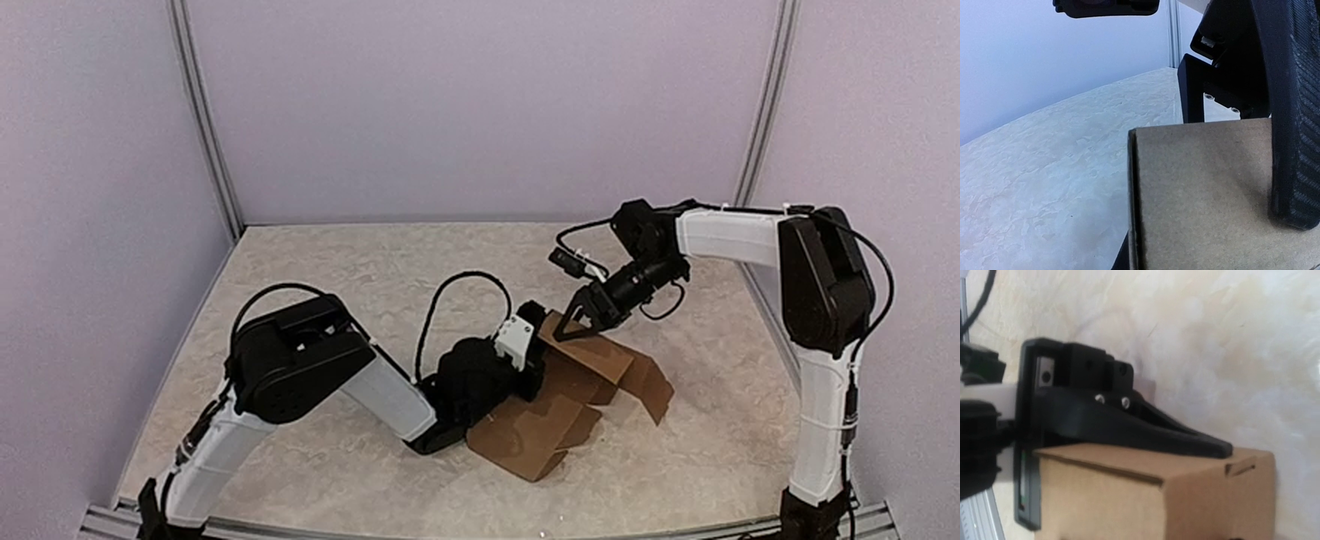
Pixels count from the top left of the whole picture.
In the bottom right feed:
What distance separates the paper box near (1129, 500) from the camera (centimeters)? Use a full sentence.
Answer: The camera sees the paper box near (1129, 500) at a depth of 7.7 cm.
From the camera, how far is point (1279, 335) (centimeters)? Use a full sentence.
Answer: Point (1279, 335) is at a depth of 14.5 cm.
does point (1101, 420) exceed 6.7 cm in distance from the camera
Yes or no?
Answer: Yes
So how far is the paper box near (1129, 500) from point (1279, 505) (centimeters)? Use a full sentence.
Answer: The 3D distance between the paper box near (1129, 500) and point (1279, 505) comes to 10.1 cm.
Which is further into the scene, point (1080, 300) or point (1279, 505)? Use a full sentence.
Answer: Of point (1080, 300) and point (1279, 505), the one farther from the camera is point (1080, 300).
